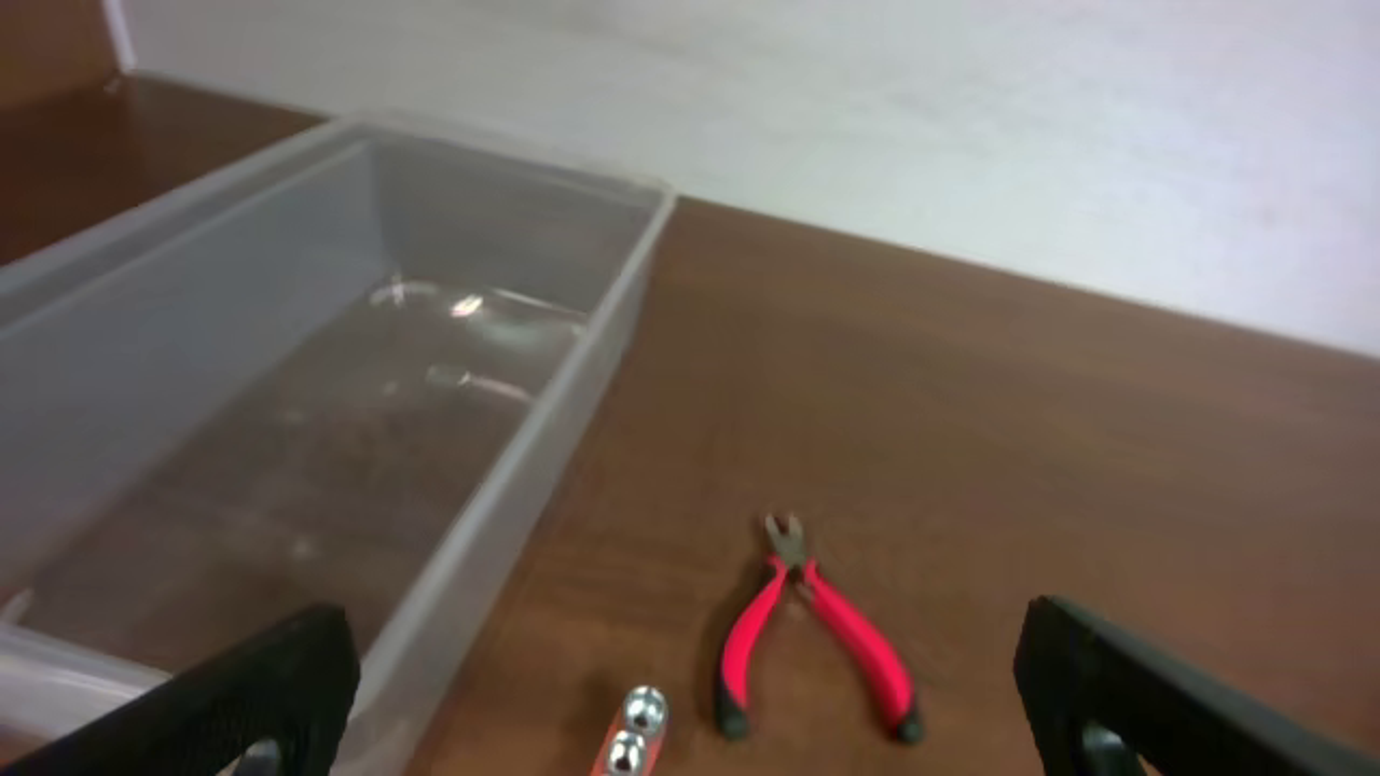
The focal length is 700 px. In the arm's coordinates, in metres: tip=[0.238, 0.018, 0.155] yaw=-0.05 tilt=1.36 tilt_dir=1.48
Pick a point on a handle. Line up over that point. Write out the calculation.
Handle: pixel (889, 677)
Spot straight below the gripper: below the image
Gap right in the image ≈ 0.111 m
Gap up in the image ≈ 0.092 m
Image right, in the arm's axes = (cos(yaw), sin(yaw)) = (cos(-0.05), sin(-0.05)) = (0.999, -0.050)
Image up, in the arm's axes = (-sin(yaw), cos(yaw)) = (0.050, 0.999)
Move = gap right × image right + gap up × image up = 0.111 × (0.999, -0.050) + 0.092 × (0.050, 0.999) = (0.115, 0.086) m
Target = tip + move = (0.238, 0.018) + (0.115, 0.086) = (0.353, 0.104) m
Distance to move = √(0.115² + 0.086²) = 0.144 m
Lined up before moving (within 0.02 m)? 0.144 ≥ 0.02, so no
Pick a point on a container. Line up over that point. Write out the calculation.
Container: pixel (313, 348)
Spot straight below the gripper: below the image
Gap right in the image ≈ -0.178 m
Gap up in the image ≈ 0.255 m
Image right, in the arm's axes = (cos(yaw), sin(yaw)) = (cos(-0.05), sin(-0.05)) = (0.999, -0.050)
Image up, in the arm's axes = (-sin(yaw), cos(yaw)) = (0.050, 0.999)
Move = gap right × image right + gap up × image up = -0.178 × (0.999, -0.050) + 0.255 × (0.050, 0.999) = (-0.165, 0.264) m
Target = tip + move = (0.238, 0.018) + (-0.165, 0.264) = (0.073, 0.282) m
Distance to move = √((-0.165)² + 0.264²) = 0.311 m
Lined up before moving (within 0.02 m)? 0.311 ≥ 0.02, so no
